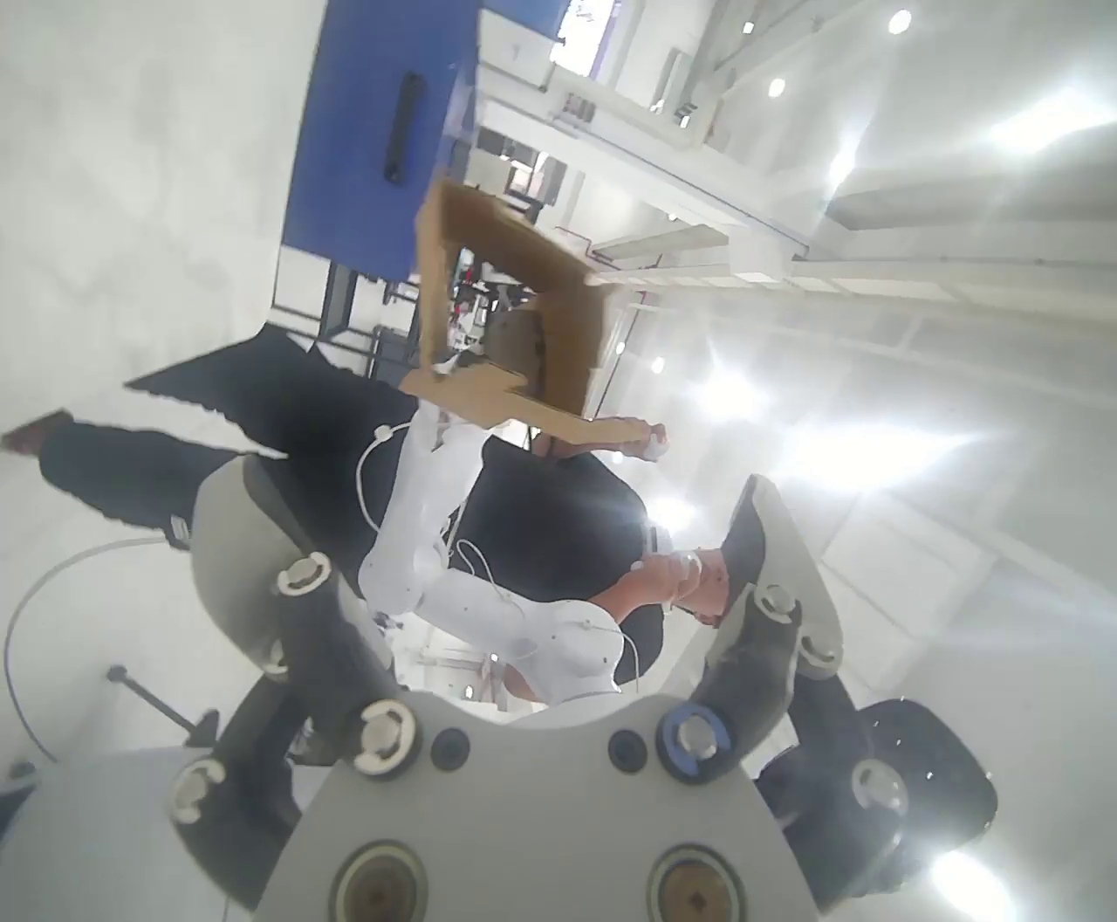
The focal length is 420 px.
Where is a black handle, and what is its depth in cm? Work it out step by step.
Location: (413, 87)
Edges: (390, 182), (416, 73)
Size in the image = √((416 - 390)² + (182 - 73)²) = 112 px
Real size ≈ 14.1 cm
Depth = focal length · real size / size in the image = 420 · 14.1 / 112 = 52.9 cm
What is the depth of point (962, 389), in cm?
402.6
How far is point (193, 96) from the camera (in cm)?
29.0
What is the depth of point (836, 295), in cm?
537.8
